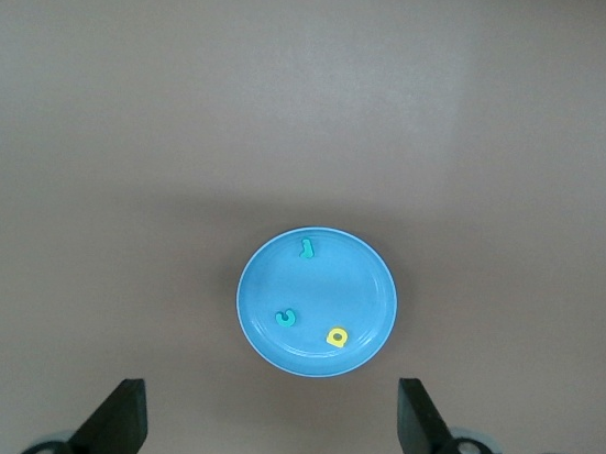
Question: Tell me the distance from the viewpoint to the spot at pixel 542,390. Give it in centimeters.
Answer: Roughly 56.7 centimeters.

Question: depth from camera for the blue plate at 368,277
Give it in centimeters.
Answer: Somewhere near 53.9 centimeters.

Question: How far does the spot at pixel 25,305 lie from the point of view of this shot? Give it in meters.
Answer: Somewhere near 0.574 meters.

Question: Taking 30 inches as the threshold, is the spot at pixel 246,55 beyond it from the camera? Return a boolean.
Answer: False

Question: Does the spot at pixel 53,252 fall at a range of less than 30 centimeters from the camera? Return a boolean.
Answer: False

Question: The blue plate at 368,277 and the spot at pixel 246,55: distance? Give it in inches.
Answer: ~12.0 inches

